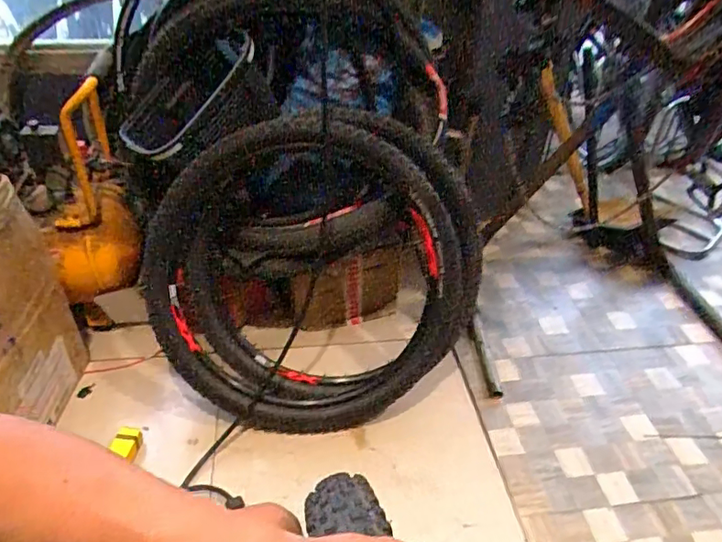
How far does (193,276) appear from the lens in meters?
1.244

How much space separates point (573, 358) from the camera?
139.7 centimetres

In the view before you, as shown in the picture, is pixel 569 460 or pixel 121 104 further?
pixel 569 460

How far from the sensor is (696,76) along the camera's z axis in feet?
5.652

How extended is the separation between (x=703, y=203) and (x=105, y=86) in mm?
1187

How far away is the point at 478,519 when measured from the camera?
1.034 metres

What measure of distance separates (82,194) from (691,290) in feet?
5.590

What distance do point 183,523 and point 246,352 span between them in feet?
2.883

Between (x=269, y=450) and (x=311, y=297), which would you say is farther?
(x=311, y=297)

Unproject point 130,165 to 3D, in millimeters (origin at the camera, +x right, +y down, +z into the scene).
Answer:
(-503, -231, 1146)

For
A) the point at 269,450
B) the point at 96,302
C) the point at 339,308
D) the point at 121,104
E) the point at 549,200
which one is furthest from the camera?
the point at 549,200

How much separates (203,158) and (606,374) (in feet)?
3.640

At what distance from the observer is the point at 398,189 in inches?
46.12

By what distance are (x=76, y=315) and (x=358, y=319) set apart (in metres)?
0.711

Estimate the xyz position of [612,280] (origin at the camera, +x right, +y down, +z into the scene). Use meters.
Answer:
(0.785, 0.030, 1.637)

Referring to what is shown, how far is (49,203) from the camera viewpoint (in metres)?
1.206

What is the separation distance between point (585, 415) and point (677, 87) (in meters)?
1.192

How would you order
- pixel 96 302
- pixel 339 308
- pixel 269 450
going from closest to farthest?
pixel 269 450, pixel 96 302, pixel 339 308

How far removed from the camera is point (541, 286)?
1.569m

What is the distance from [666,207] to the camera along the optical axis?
1.791m

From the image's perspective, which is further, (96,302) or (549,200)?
(549,200)

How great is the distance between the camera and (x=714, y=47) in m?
1.660

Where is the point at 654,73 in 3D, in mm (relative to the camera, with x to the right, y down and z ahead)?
(947, -636, 1691)
